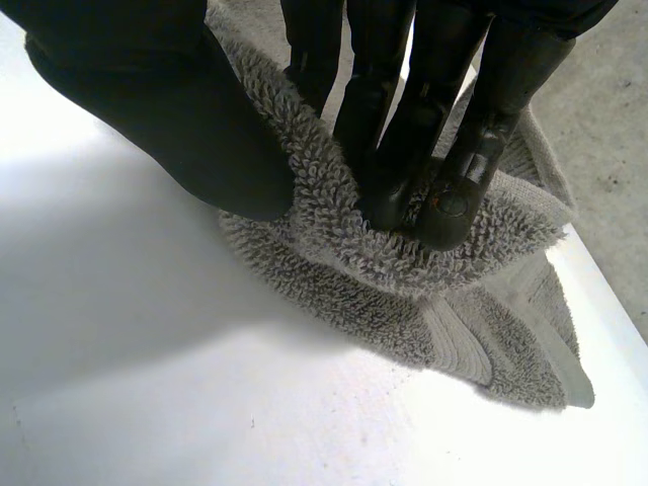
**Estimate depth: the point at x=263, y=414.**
about 13.7 cm

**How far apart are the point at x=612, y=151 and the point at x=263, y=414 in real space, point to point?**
about 64.7 cm

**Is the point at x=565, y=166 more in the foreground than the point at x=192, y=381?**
nope

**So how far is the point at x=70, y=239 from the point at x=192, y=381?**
about 6.0 cm

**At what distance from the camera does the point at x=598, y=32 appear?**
about 56.2 cm

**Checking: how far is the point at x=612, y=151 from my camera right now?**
about 57.1 cm

